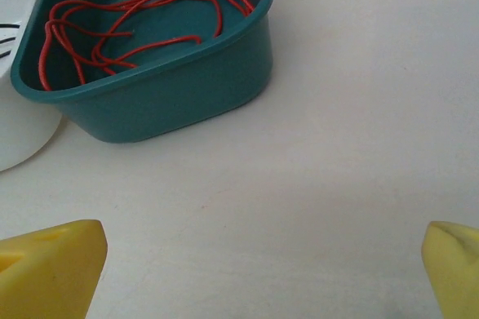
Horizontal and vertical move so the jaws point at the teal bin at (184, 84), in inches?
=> 2 in left, then 0 in up.
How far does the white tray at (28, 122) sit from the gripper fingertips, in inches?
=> 8 in.
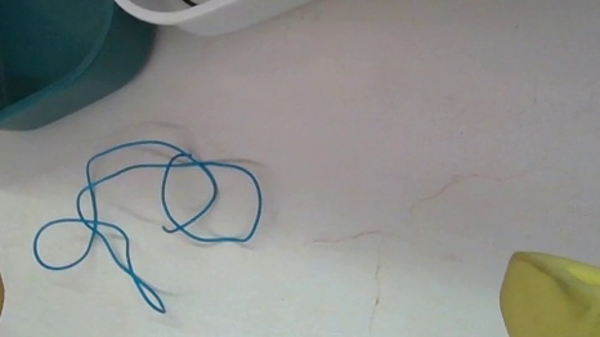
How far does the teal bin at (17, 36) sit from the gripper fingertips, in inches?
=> 14 in.
